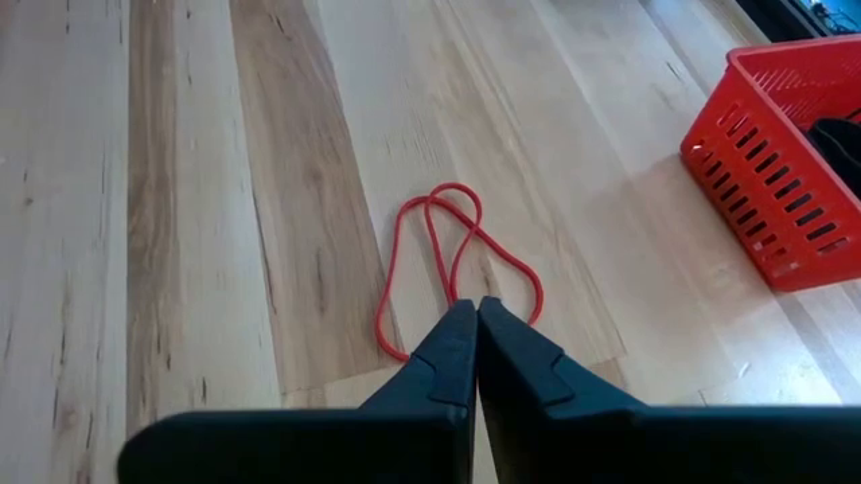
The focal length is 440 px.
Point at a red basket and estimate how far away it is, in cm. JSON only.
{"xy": [787, 206], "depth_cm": 18.6}
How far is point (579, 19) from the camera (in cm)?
27.9
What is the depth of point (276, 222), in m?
0.171
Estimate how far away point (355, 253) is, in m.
0.171
